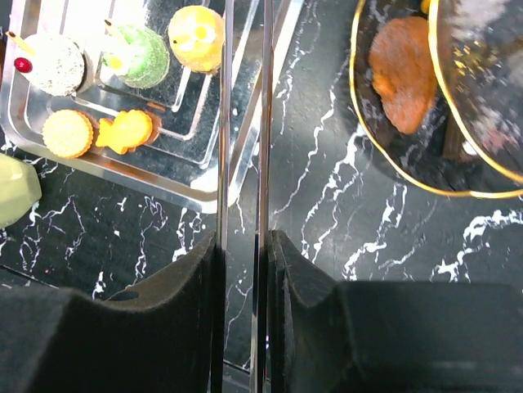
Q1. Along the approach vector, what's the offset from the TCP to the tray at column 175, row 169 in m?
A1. Still 0.16 m.

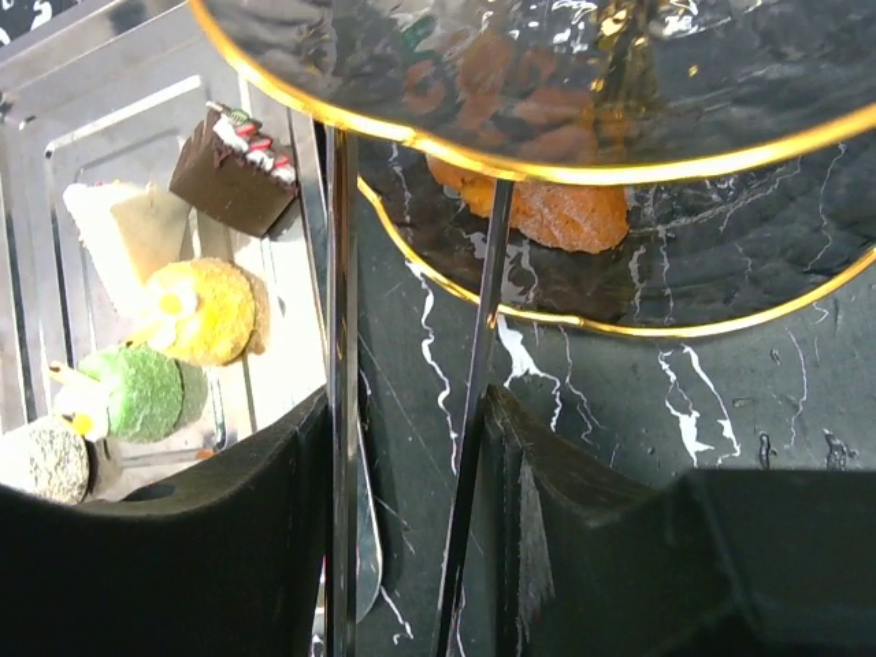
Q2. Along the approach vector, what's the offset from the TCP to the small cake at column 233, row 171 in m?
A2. Still 0.12 m.

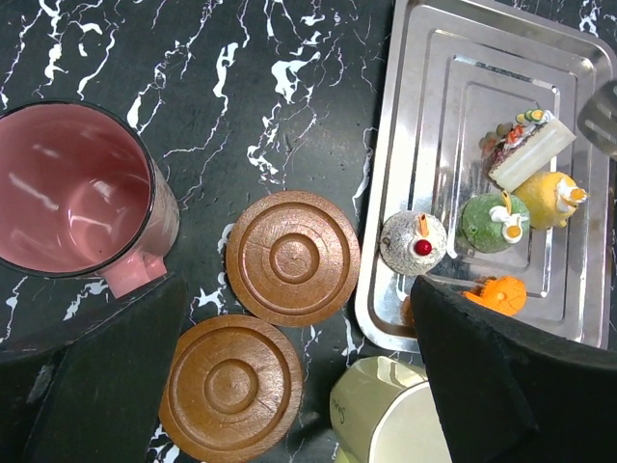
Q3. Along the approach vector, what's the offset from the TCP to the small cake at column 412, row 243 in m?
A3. Still 0.11 m.

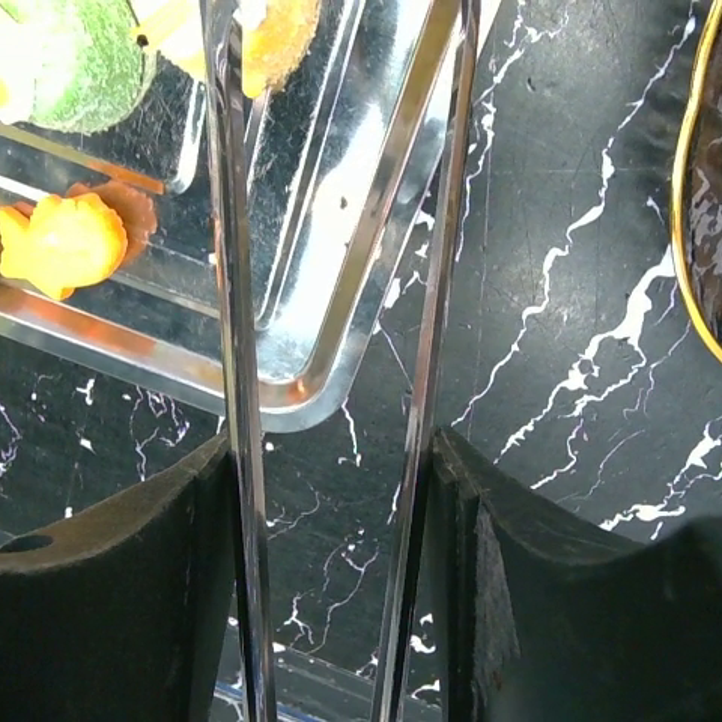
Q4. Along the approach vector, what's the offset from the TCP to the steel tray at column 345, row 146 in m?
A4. Still 0.11 m.

